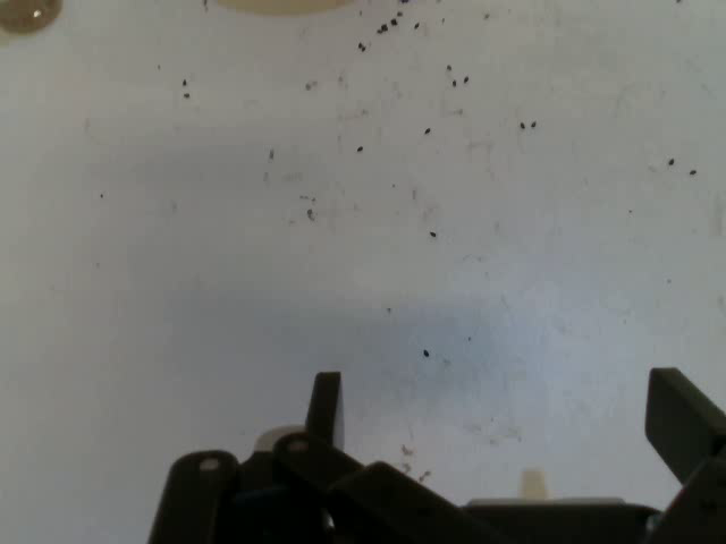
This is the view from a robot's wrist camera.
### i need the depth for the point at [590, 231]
30.8 cm

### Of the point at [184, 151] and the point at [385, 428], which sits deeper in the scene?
the point at [184, 151]

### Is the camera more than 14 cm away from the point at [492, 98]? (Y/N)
Y

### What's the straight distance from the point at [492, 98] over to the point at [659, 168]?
8.3 cm

